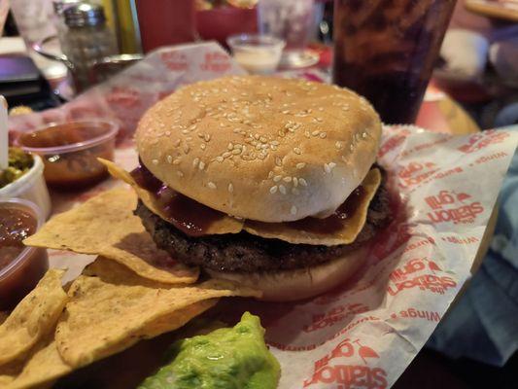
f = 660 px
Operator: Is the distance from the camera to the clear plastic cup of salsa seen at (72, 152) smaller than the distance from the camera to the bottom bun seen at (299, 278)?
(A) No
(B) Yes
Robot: (A)
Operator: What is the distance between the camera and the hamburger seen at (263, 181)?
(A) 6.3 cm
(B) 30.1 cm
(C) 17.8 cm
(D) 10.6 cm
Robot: (B)
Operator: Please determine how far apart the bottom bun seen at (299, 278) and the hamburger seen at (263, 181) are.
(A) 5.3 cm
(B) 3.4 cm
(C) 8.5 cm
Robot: (A)
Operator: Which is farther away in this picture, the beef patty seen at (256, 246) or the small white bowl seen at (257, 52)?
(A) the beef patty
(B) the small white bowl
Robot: (B)
